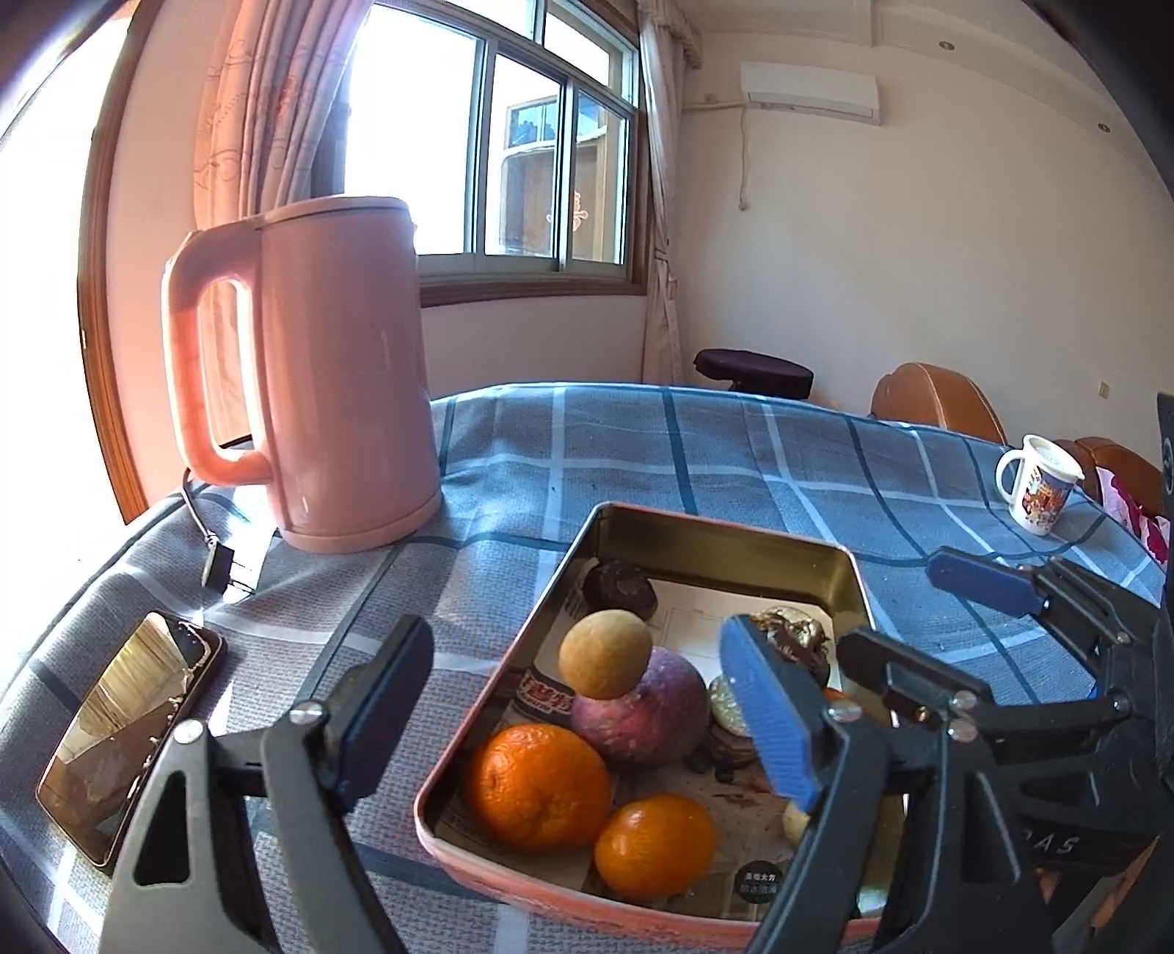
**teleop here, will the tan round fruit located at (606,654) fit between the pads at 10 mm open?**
No

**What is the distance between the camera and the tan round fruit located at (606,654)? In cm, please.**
Approx. 12.1 cm

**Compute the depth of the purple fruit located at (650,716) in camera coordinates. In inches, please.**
Approx. 5.1 in

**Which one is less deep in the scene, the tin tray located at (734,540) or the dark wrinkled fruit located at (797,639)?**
The dark wrinkled fruit

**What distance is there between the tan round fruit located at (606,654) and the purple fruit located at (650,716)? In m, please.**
Approx. 0.031 m

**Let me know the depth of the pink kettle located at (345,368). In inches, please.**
Approx. 9.4 in

